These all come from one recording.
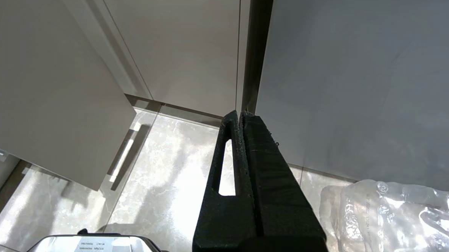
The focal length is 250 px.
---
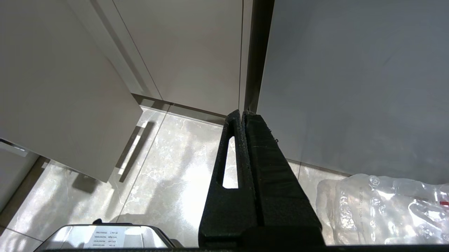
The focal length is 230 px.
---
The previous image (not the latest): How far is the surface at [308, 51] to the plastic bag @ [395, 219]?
60.5 cm.
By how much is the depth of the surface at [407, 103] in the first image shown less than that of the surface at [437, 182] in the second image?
21.6 cm.
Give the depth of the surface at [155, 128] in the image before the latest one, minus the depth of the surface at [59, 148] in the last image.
40.0 cm.
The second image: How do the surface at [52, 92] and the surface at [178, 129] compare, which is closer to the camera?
The surface at [52, 92].
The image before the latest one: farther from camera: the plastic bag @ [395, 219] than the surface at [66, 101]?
Yes.
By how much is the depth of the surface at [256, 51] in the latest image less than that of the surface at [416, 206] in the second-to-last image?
10.8 cm.
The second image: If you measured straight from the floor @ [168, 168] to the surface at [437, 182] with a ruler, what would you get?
90.0 cm.
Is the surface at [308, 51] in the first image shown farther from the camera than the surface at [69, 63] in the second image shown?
No.
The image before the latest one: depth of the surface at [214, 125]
97.8 cm.
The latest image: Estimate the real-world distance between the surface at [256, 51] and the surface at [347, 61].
24.0 cm.
